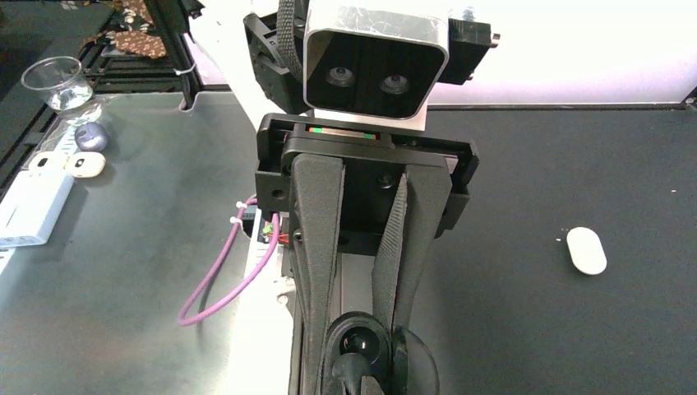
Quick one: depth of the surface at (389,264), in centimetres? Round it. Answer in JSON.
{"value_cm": 14}

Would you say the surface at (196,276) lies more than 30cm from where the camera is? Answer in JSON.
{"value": true}

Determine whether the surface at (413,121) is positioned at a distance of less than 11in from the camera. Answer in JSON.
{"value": true}

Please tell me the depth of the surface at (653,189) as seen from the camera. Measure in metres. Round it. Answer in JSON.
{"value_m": 0.55}

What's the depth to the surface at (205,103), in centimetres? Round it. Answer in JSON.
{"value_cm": 68}

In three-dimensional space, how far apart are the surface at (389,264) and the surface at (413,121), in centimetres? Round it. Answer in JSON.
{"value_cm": 7}

